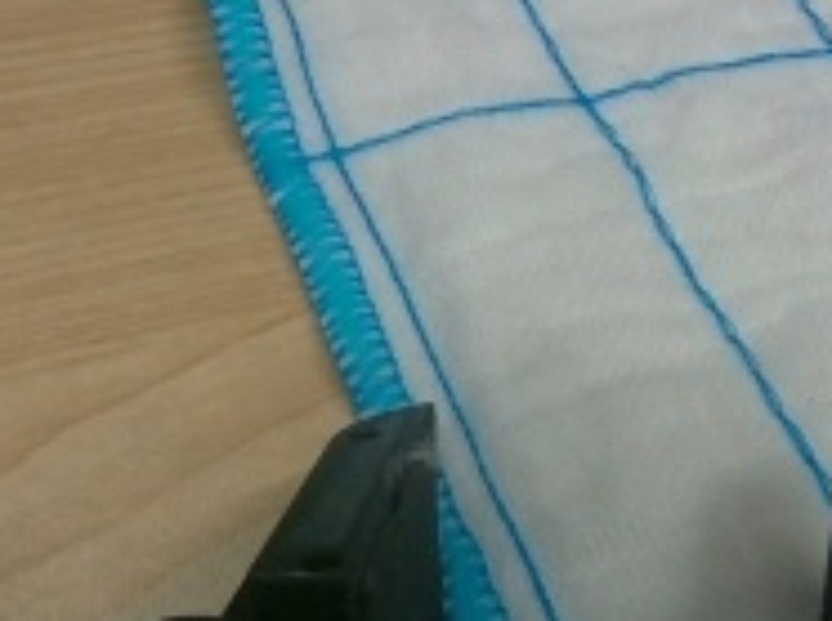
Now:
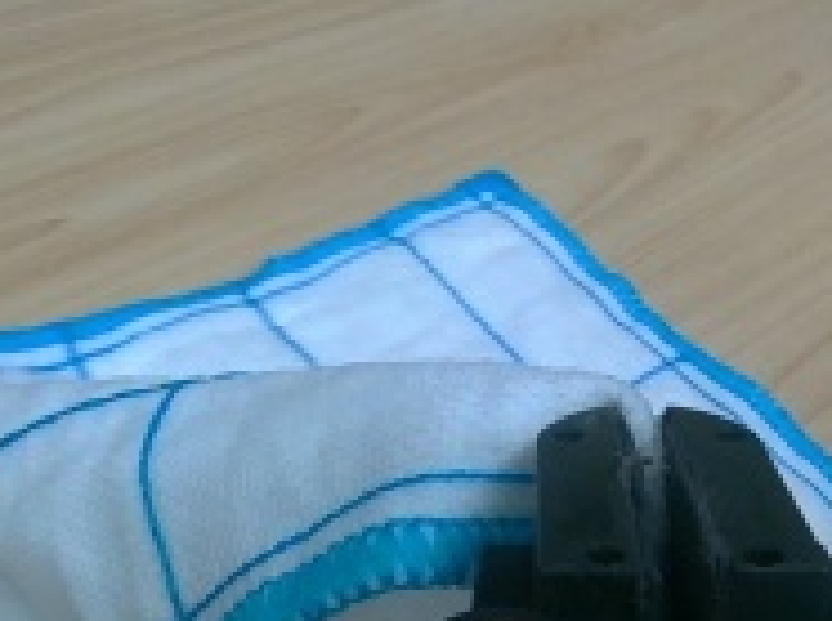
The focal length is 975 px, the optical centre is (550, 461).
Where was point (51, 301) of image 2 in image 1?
out of view
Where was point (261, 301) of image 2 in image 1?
out of view
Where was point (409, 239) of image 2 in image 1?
out of view
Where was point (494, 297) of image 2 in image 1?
out of view
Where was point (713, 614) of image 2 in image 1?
on the gripper
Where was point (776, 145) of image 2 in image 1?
out of view
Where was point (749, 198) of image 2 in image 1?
out of view
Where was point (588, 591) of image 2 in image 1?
on the gripper
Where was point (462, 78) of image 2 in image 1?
out of view
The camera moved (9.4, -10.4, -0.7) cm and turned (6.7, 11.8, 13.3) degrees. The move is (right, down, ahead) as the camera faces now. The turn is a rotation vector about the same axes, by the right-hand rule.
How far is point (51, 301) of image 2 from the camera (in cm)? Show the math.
In image 1: out of view, so can't triangulate
Depth ~ 24.4 cm
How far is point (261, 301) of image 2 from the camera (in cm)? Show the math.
In image 1: out of view, so can't triangulate
Depth ~ 25.0 cm
